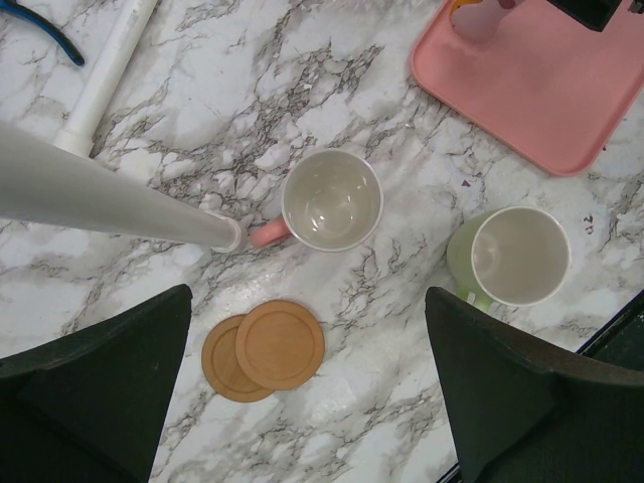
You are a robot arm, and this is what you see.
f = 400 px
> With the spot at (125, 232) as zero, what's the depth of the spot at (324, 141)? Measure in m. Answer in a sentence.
The depth gap between the spot at (125, 232) and the farther spot at (324, 141) is 0.240m.
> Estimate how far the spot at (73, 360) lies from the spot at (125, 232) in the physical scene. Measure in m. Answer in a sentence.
The spot at (125, 232) and the spot at (73, 360) are 0.107m apart.
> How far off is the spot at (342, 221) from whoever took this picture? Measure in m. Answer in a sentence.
In this image, the depth of the spot at (342, 221) is roughly 0.406m.
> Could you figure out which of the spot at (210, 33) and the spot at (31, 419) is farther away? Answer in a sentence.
In terms of distance to the camera, between the spot at (210, 33) and the spot at (31, 419) the larger belongs to the spot at (210, 33).
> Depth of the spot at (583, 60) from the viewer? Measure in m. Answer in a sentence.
The distance between the lens and the spot at (583, 60) is 0.416m.
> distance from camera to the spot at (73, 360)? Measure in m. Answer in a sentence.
In camera coordinates, the spot at (73, 360) has a depth of 0.080m.
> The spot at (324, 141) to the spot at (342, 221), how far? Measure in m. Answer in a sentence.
Taking depth into account, the spot at (324, 141) and the spot at (342, 221) are 0.088m apart.
